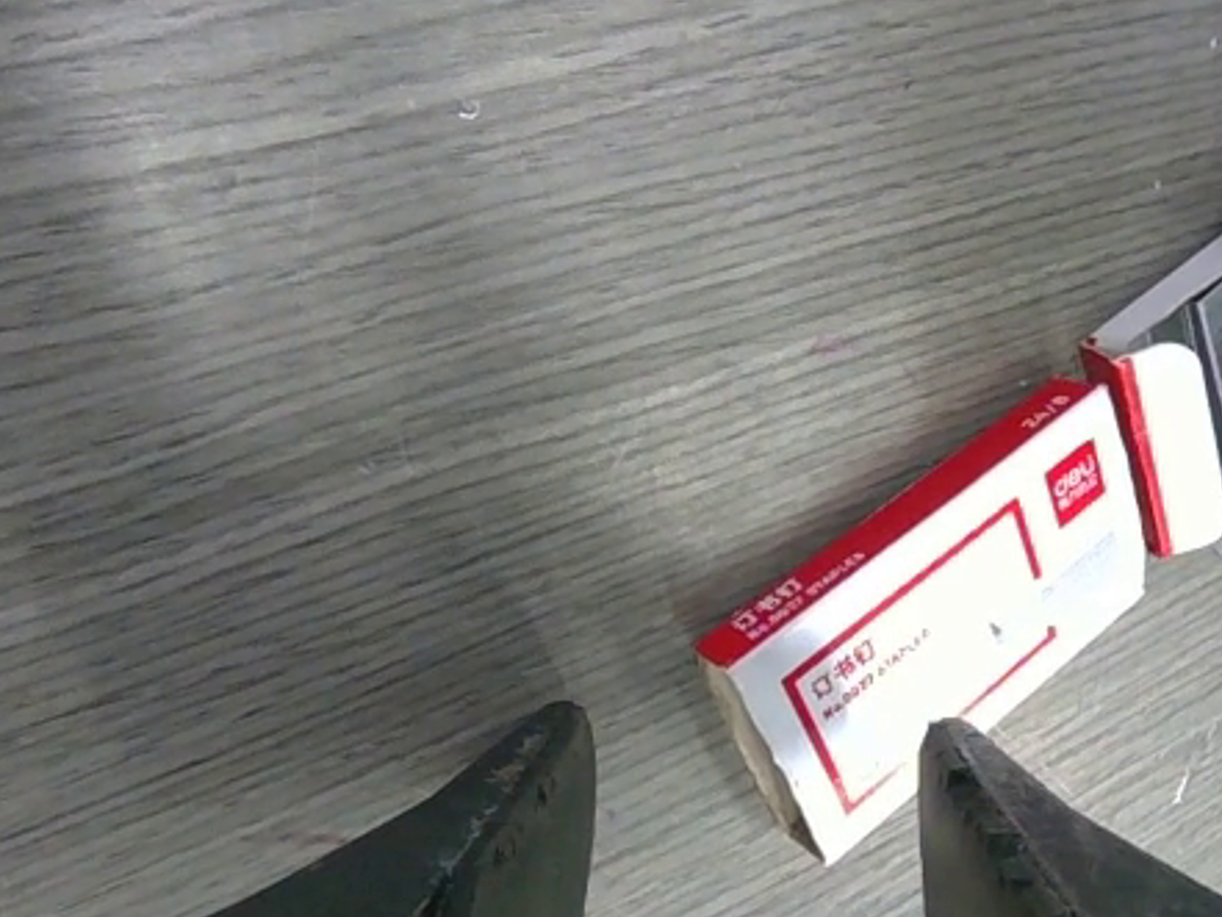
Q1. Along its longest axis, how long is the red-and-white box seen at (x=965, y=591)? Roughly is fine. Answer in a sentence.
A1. Judging from the image, the red-and-white box seen at (x=965, y=591) is about 7 centimetres long.

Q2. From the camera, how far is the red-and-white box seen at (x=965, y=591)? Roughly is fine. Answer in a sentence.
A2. The camera depth at the red-and-white box seen at (x=965, y=591) is 17 centimetres.

